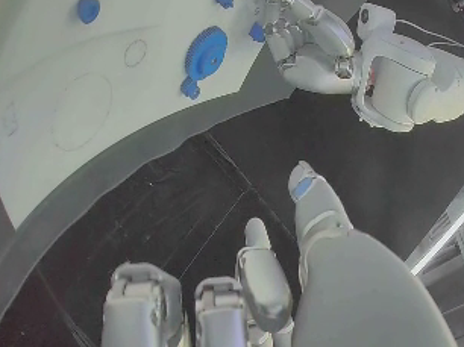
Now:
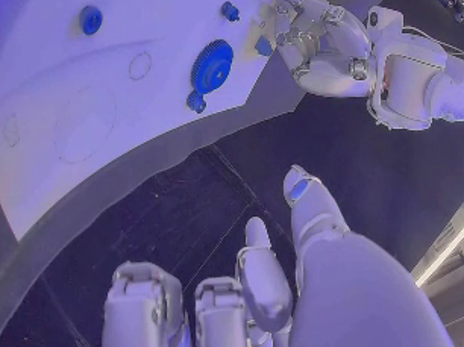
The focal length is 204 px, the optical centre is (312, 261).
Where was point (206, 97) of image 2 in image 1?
[201, 83]
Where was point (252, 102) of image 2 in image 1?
[246, 88]
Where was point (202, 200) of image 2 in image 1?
[197, 188]
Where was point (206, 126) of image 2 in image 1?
[201, 113]
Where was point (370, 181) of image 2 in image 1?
[365, 169]
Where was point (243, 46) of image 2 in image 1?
[237, 32]
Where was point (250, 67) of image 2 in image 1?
[245, 53]
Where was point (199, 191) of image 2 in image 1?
[194, 179]
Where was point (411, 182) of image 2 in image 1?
[407, 171]
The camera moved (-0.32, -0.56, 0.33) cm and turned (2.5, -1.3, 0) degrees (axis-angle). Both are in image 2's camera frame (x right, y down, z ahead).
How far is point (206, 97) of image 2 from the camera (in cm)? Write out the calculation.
Match in image 1: (201, 83)
Lens distortion: too large to triangulate
Estimated depth ≈ 24.0 cm
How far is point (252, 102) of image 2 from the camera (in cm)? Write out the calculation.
Match in image 1: (246, 88)
Lens distortion: too large to triangulate
Estimated depth ≈ 38.8 cm
